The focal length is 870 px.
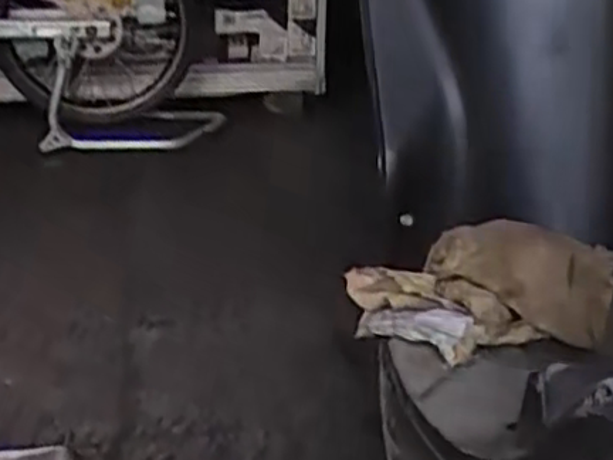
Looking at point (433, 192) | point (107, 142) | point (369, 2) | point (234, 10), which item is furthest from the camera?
point (234, 10)

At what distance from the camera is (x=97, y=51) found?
2.06 m

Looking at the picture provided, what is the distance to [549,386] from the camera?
12.91 inches

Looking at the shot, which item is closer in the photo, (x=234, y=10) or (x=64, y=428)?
(x=64, y=428)

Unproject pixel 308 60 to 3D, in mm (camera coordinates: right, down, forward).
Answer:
(6, -481, 2479)

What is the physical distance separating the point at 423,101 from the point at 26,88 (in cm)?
155.7

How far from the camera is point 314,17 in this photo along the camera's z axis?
95.43 inches

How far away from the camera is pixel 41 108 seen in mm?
2184

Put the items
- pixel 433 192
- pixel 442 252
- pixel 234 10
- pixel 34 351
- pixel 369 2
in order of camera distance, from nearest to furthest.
pixel 442 252, pixel 369 2, pixel 433 192, pixel 34 351, pixel 234 10

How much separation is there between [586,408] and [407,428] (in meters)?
0.36

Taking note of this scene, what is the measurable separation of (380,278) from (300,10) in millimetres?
1826

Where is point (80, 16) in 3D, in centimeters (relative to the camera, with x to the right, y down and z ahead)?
(-53.7, -50.7, 209.6)

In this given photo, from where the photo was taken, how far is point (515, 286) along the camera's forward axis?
67.3 centimetres

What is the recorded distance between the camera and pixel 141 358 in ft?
3.80

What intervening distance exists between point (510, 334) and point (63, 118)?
173.5 centimetres

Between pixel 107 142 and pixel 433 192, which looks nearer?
pixel 433 192

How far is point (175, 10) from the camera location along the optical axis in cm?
228.3

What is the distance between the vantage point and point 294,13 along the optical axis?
242.8 centimetres

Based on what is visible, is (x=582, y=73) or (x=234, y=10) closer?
(x=582, y=73)

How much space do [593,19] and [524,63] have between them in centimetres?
14.8

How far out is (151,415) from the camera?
1.07 m

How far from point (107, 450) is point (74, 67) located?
4.320 feet

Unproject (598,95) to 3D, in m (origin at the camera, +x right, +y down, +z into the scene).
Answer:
(0.371, -0.171, 1.100)
